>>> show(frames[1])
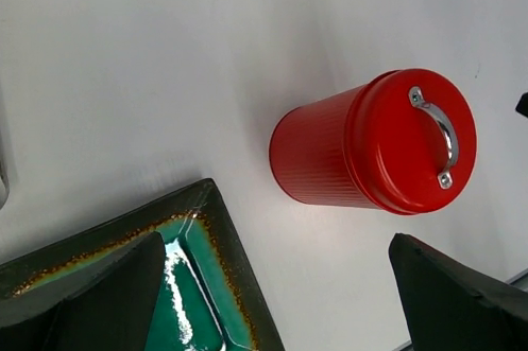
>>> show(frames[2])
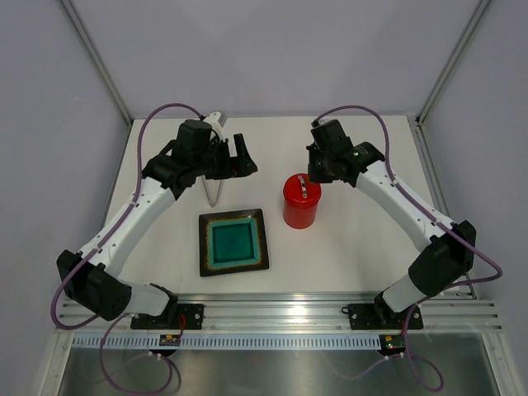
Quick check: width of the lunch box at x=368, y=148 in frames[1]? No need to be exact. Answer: About 0.09m
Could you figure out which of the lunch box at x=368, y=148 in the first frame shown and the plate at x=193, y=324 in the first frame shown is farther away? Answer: The plate
